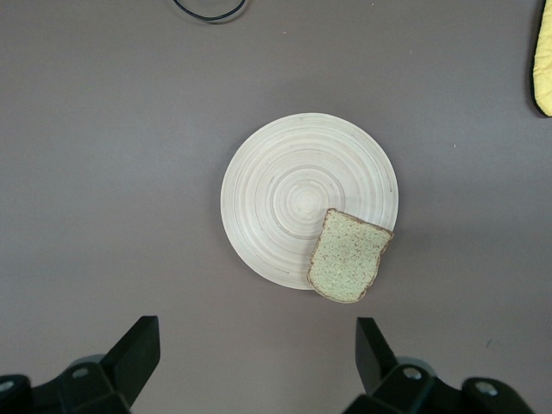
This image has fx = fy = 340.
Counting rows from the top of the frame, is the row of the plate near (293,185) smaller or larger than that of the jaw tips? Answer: smaller
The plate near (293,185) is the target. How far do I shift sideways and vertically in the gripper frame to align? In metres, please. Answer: right 0.036 and up 0.070
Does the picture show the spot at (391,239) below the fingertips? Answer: no
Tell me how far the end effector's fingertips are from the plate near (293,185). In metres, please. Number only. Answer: 0.446
